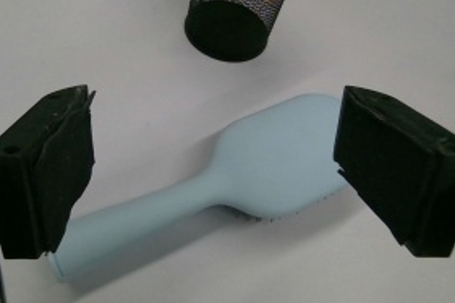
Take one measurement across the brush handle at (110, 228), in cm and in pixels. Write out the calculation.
True span ≈ 10.1 cm
Edges: (50, 260), (214, 175)
Apparent span = √((214 - 50)² + (260 - 175)²) = 185 px
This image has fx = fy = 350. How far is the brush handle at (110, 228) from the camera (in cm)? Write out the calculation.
Distance from the camera = focal length · true span / apparent span = 350 · 10.1 / 185 = 19.1 cm
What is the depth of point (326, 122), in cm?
24.1
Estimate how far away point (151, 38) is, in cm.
32.7
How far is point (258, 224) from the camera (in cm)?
23.6
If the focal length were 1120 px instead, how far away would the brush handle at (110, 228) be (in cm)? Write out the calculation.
Distance from the camera = focal length · true span / apparent span = 1120 · 10.1 / 185 = 61.1 cm
